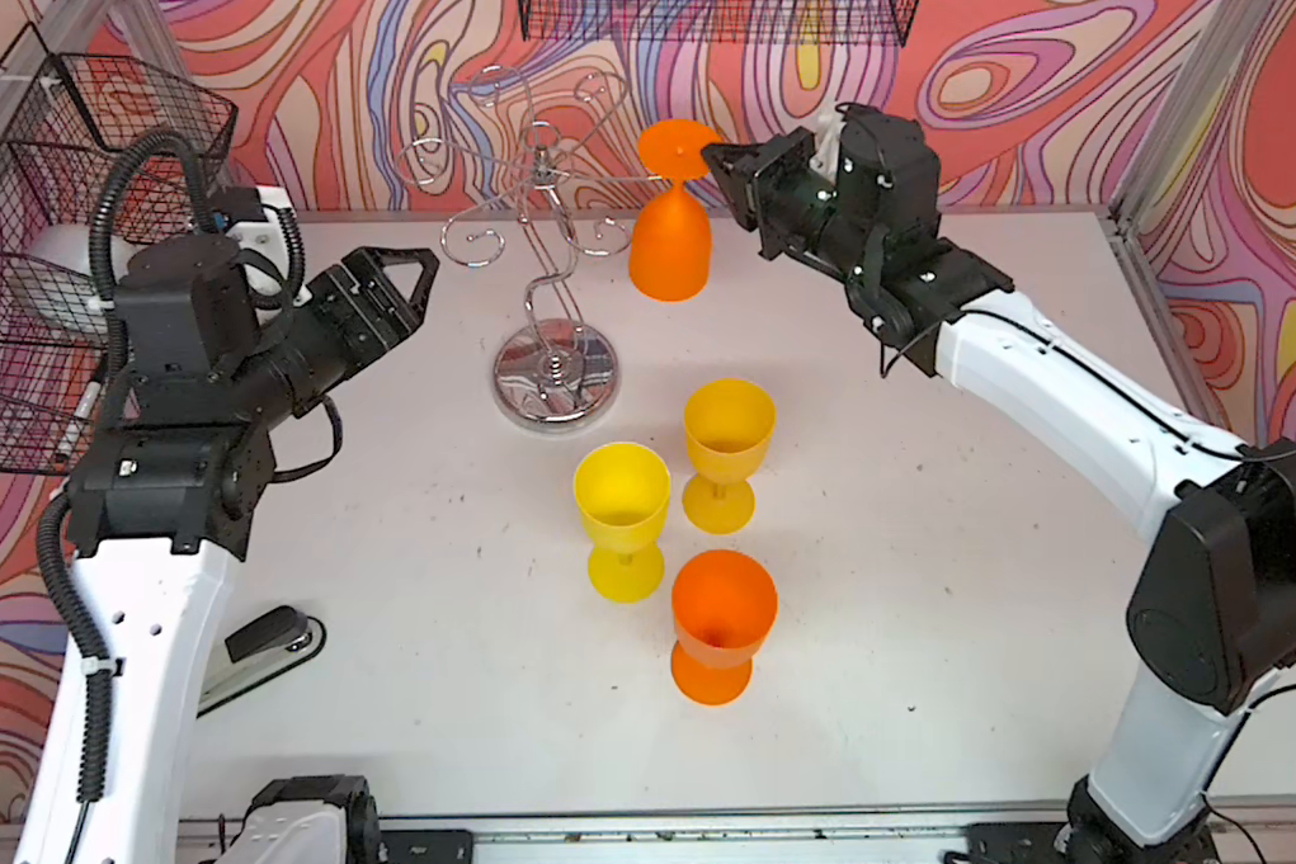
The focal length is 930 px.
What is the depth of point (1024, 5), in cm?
105.1
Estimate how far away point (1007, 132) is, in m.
1.190
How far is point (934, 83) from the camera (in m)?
1.144
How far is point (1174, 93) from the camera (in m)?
1.147
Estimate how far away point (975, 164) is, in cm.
124.1
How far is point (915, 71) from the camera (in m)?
1.132
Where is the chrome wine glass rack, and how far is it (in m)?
(552, 374), 1.050 m
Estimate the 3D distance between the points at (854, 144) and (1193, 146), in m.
0.756
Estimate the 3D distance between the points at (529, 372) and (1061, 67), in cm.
73.7
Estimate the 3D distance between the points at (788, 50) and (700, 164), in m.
0.379
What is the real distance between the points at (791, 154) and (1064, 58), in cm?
58.2
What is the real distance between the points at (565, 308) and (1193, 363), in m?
0.782
